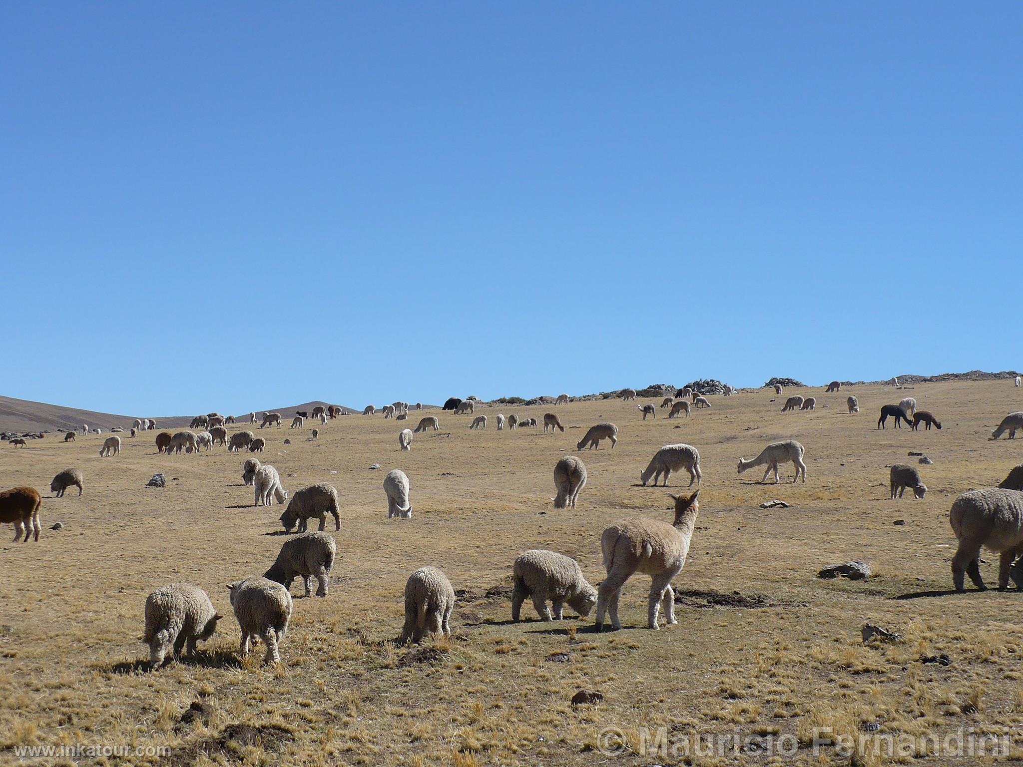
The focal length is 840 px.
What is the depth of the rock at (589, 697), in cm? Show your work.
Edges: (570, 698), (603, 696)
Physical span ~ 40.0 cm
Apparent span = sqrt((603 - 570)**2 + (698 - 696)**2) = 33 px
Depth = focal length * physical span / apparent span = 840 * 40.0 / 33 = 1018.2 cm
